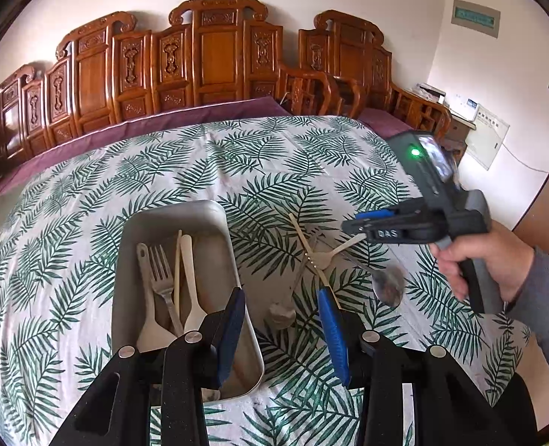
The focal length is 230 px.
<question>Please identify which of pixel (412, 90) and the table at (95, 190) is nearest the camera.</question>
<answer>table at (95, 190)</answer>
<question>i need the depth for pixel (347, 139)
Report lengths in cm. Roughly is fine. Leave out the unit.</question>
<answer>56</answer>
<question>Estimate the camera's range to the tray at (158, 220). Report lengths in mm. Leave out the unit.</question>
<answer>251</answer>
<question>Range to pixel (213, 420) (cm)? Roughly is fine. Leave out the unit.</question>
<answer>14</answer>
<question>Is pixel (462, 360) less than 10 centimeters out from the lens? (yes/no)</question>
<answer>No.</answer>
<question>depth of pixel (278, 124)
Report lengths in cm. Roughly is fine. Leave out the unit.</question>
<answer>58</answer>
